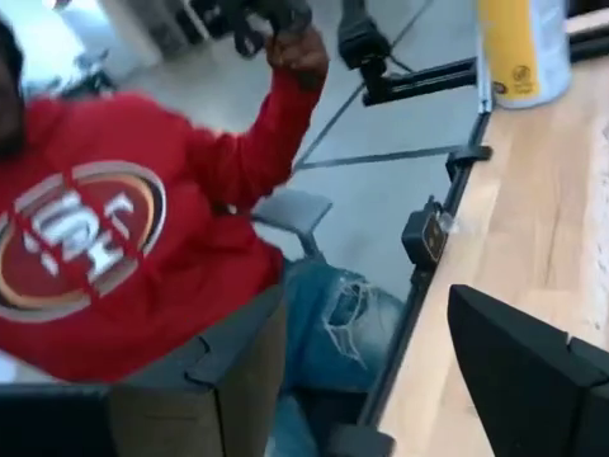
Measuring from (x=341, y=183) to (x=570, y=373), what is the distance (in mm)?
2245

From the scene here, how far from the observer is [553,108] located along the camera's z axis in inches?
22.20

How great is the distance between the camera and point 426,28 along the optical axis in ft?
11.194

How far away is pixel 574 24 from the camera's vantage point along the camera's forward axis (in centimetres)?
67.4

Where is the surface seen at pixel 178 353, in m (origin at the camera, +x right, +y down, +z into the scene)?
(-0.020, 0.020, 0.067)

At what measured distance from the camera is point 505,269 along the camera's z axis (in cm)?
40.4

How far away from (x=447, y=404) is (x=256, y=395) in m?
0.311

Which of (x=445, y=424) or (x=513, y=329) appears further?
(x=445, y=424)

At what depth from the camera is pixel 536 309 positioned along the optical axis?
357mm

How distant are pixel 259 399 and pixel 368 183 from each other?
211.7 centimetres

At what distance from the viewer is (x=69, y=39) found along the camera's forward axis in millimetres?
4180

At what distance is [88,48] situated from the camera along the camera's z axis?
4.332 m

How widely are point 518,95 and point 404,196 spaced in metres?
1.343

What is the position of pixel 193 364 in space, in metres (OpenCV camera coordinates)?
(-0.017, 0.021, 0.064)

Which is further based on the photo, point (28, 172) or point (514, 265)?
point (28, 172)

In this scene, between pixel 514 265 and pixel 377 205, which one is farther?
pixel 377 205

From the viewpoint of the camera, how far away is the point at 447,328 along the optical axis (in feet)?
1.270

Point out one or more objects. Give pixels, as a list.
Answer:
- red shirt (86, 241)
